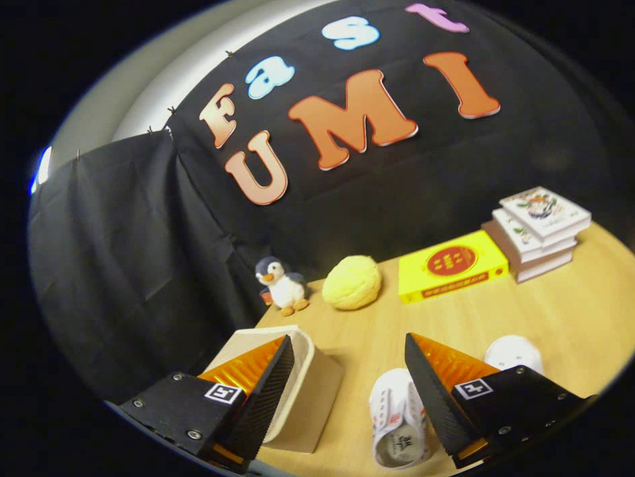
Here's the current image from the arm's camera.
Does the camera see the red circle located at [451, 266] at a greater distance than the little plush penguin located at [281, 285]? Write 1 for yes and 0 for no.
0
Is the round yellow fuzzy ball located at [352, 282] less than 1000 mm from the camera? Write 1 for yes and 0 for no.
1
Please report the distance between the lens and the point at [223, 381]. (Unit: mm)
81
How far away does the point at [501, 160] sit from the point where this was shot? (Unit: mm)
452
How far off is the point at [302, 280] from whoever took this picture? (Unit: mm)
704
